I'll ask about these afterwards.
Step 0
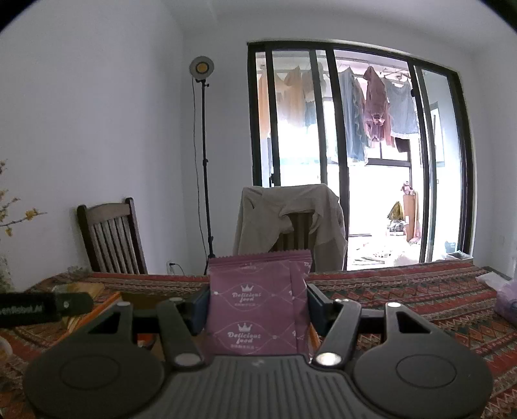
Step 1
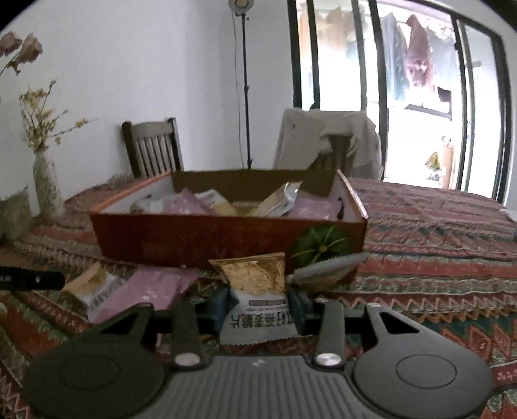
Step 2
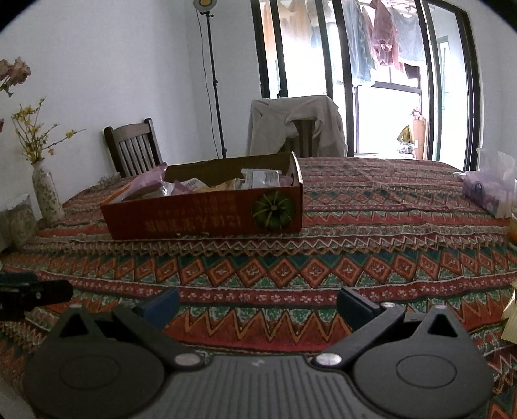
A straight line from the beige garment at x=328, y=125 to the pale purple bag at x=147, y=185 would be 1.05 meters long.
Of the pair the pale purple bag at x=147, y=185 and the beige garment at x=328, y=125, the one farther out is the beige garment.
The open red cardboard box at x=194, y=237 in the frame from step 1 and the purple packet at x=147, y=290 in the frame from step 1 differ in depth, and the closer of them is the purple packet.
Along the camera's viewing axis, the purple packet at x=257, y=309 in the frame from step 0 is 0.12 meters out.
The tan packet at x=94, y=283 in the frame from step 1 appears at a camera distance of 0.22 meters.
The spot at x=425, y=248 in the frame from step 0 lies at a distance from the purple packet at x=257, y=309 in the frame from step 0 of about 2.53 meters.
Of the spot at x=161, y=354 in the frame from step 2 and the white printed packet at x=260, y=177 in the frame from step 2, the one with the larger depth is the white printed packet at x=260, y=177 in the frame from step 2.
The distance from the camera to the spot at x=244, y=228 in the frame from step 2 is 0.34 meters.
